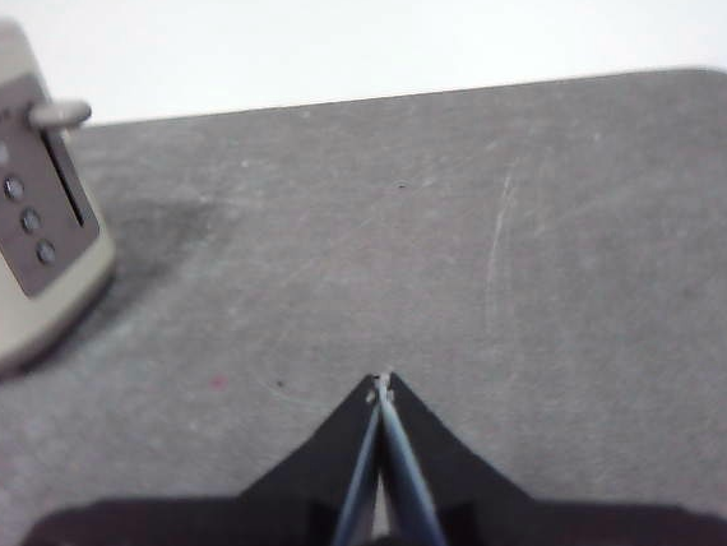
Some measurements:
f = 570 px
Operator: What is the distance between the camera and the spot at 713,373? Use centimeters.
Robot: 27.9 cm.
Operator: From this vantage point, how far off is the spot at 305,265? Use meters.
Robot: 0.421 m.
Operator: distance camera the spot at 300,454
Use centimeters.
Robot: 9.1 cm.
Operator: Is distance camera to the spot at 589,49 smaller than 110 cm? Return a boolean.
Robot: True
